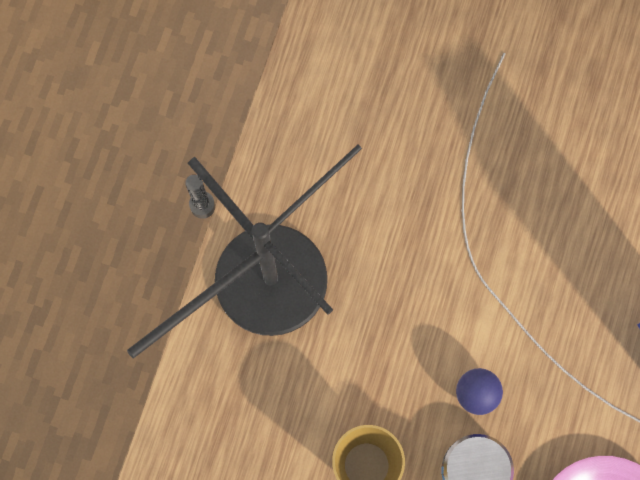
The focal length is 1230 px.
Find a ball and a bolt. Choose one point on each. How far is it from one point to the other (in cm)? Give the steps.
Ball: pixel (479, 391), depth ~ 147.8 cm
Bolt: pixel (199, 198), depth ~ 145.7 cm
Gap in the image plane ~ 40.6 cm
Depth gap = 147.8 - 145.7 = 2.1 cm
Total distance = sqrt(gap in the image plane**2 + depth gap**2) = sqrt(40.6**2 + 2.1**2) = 40.7 cm
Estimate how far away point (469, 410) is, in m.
1.493
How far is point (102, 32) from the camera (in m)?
2.536
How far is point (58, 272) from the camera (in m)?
2.416
